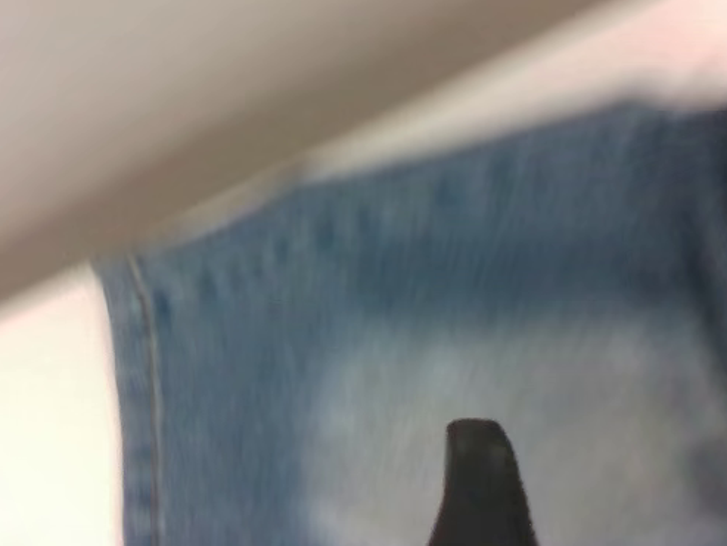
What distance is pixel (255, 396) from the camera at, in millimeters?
Roughly 358 mm
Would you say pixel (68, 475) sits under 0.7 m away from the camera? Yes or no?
Yes
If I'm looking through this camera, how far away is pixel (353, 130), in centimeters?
Roughly 38.2 cm
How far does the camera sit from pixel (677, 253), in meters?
Roughly 0.345 m
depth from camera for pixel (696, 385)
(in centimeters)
Roughly 33.9 cm
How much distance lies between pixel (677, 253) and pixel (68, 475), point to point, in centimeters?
Roughly 25.6 cm
